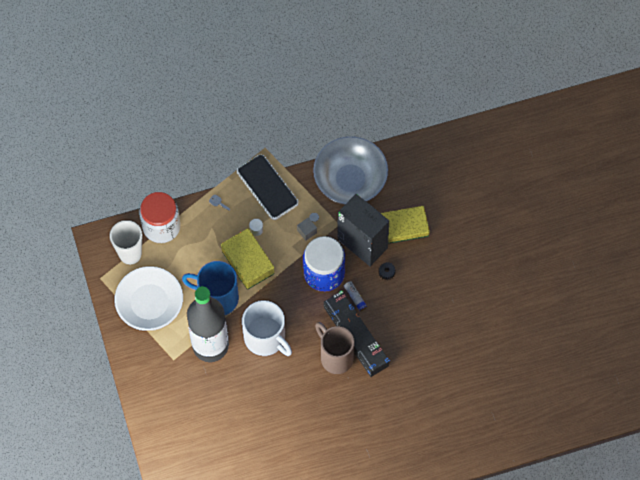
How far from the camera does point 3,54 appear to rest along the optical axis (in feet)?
18.360

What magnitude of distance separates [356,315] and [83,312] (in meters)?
1.159

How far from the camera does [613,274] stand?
4.446m

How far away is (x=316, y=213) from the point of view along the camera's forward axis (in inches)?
177.15

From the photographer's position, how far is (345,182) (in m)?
4.526

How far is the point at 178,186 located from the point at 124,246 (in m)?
0.990

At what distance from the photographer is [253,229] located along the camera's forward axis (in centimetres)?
445.8

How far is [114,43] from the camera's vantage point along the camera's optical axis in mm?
5606

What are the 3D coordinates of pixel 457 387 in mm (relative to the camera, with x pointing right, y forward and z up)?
(284, 4354, -304)

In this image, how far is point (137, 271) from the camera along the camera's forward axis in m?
4.430

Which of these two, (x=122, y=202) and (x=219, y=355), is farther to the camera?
(x=122, y=202)

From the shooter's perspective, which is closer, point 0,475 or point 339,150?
point 339,150

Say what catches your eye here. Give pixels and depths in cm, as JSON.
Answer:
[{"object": "battery", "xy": [355, 296], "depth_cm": 441.2}, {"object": "gear", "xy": [386, 274], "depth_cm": 443.3}]

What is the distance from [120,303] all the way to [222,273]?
223 mm

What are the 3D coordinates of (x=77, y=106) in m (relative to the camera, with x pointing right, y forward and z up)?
(-0.636, 5.537, 0.350)

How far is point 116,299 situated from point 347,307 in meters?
0.483

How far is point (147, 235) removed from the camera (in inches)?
175.76

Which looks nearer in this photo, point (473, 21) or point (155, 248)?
point (155, 248)
